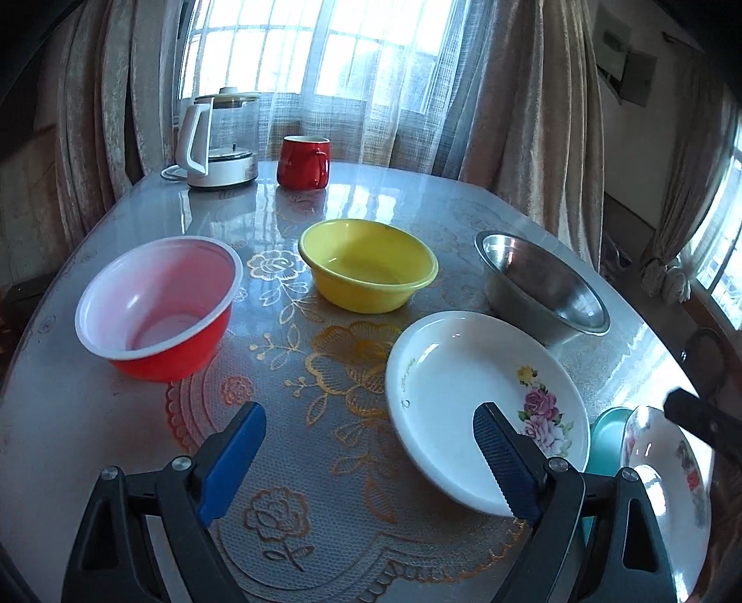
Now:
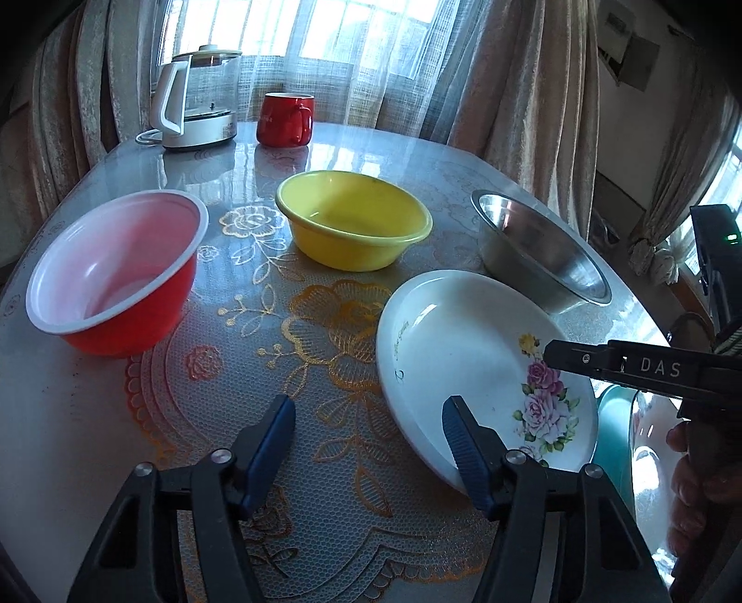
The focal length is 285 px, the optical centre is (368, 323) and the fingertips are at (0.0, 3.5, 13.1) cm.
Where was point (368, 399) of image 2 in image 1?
[379, 424]
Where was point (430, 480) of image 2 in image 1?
[430, 493]
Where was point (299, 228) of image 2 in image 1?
[319, 276]
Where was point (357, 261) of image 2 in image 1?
[371, 305]
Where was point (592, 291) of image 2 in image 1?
[591, 321]
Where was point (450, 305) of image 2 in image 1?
[453, 343]
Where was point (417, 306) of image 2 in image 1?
[422, 345]
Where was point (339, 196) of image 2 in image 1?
[354, 242]
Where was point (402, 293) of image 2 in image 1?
[409, 333]
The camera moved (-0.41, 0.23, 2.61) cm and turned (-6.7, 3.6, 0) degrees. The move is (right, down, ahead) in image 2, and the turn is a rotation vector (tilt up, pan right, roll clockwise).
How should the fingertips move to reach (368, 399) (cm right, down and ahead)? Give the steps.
Same point in image 1: (379, 424)
Lens distortion: too large to triangulate
Estimated depth ≈ 14.0 cm
Right of the camera ≈ 0.0 cm
Down from the camera ≈ 3.9 cm
From the fingertips = (right, down, depth) - fingertips = (0.0, 3.9, 14.0) - (0.0, 3.5, 13.1) = (0.0, 0.4, 0.9) cm
Would closing now pinch that exact spot? maybe
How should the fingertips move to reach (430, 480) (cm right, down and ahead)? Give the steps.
Same point in image 1: (430, 493)
Lens distortion: too large to triangulate
Estimated depth ≈ 11.8 cm
Right of the camera ≈ 2.9 cm
Down from the camera ≈ 7.4 cm
From the fingertips = (right, down, depth) - fingertips = (2.9, 7.4, 11.8) - (0.0, 3.5, 13.1) = (2.9, 3.9, -1.3) cm
Would closing now pinch that exact spot? no
